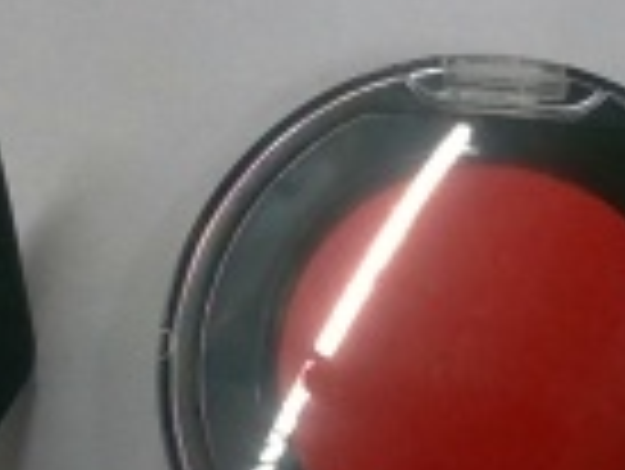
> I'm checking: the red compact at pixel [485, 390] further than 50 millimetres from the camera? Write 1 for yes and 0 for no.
1
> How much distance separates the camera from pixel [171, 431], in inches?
Looks like 4 inches.
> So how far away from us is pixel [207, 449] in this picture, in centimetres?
I'd estimate 9 centimetres.
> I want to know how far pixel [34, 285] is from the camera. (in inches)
Around 4 inches.
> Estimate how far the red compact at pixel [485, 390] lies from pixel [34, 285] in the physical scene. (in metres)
Roughly 0.05 metres in a straight line.
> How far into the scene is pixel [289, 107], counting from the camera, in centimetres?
It's 11 centimetres away.
